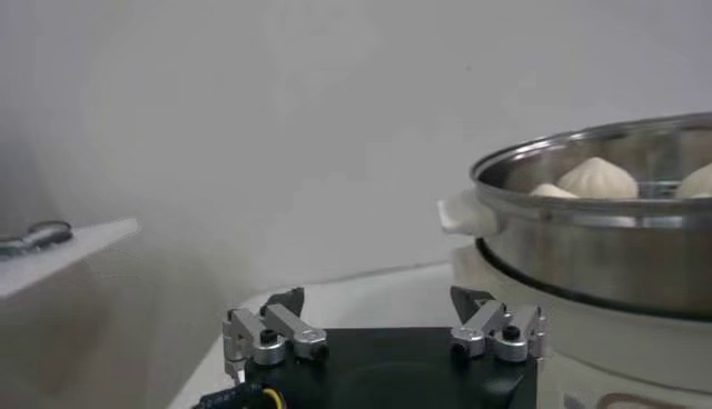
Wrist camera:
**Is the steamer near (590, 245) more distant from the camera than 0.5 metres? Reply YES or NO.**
NO.

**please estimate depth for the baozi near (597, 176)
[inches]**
Approx. 14.3 inches.

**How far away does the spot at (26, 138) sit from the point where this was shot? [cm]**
Approx. 64.7 centimetres.

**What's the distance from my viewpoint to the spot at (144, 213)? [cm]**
Approx. 67.8 centimetres.

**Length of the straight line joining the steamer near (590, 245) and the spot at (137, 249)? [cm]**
Approx. 74.7 centimetres.

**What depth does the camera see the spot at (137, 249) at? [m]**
Approx. 0.701 metres.

